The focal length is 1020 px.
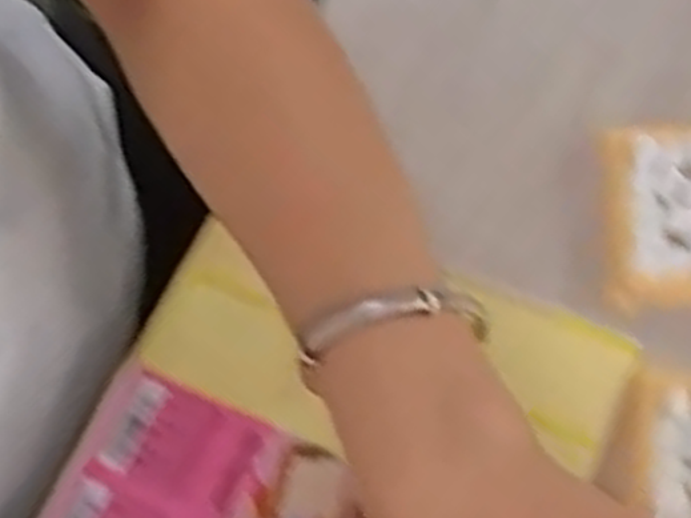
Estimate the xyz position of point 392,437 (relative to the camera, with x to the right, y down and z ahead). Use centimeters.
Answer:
(1.5, 5.2, 30.1)

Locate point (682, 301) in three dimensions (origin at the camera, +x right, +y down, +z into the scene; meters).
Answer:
(0.131, 0.017, 0.380)

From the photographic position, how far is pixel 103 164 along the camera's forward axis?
45.0 centimetres

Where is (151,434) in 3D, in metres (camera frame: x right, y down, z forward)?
(-0.068, 0.064, 0.397)

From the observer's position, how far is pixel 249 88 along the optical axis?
0.341 m

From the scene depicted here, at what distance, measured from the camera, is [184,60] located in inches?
13.70

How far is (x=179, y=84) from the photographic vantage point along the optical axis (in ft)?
1.157

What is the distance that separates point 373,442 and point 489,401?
36 mm

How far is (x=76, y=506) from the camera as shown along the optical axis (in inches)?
15.56

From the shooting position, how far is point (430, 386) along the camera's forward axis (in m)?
0.306

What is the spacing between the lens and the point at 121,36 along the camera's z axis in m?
0.361

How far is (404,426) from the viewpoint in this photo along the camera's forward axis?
300mm

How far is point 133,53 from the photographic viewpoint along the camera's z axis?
36.1cm
